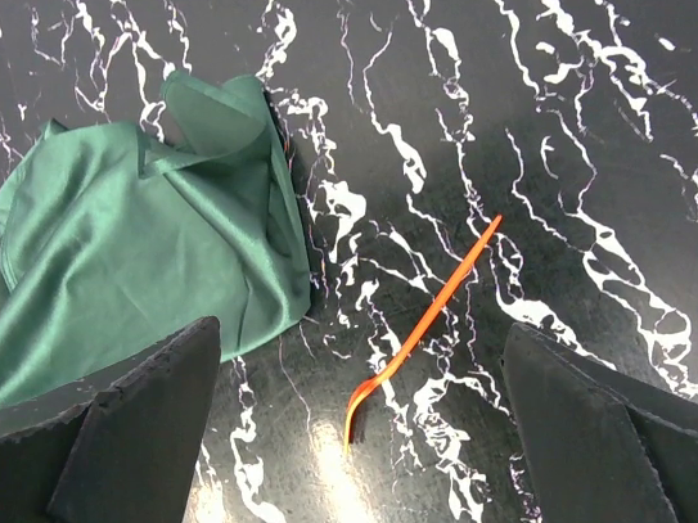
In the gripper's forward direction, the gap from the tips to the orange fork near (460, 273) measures 4.8in.
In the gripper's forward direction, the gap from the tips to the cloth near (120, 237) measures 7.5in.
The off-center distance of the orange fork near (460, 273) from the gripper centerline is 2.6in to the right.
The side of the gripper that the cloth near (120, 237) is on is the left.
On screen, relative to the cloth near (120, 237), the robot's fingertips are lower.
